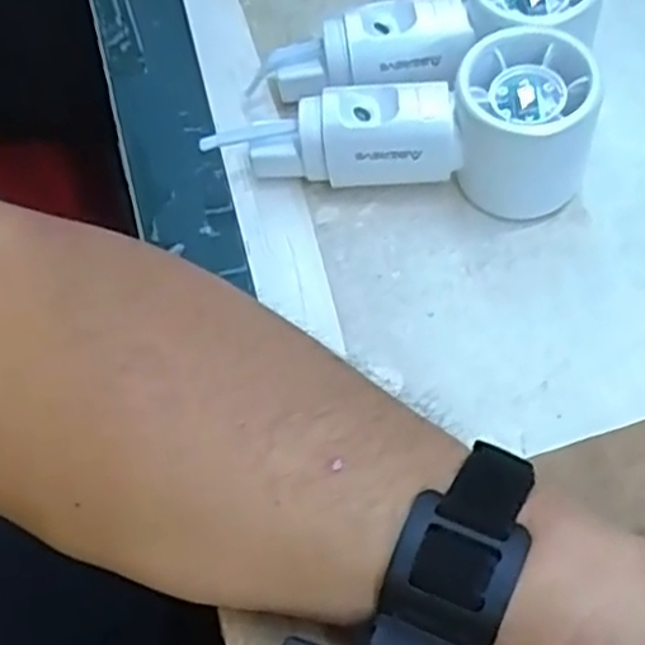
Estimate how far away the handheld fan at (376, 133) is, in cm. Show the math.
Endpoints: (202, 140), (570, 202)
Actual size ≈ 15.8 cm
Apparent size = √((570 - 202)² + (202 - 140)²) = 373 px
Focal length ≈ 810 px
Distance = focal length · actual size / apparent size = 810 · 15.8 / 373 = 34.3 cm
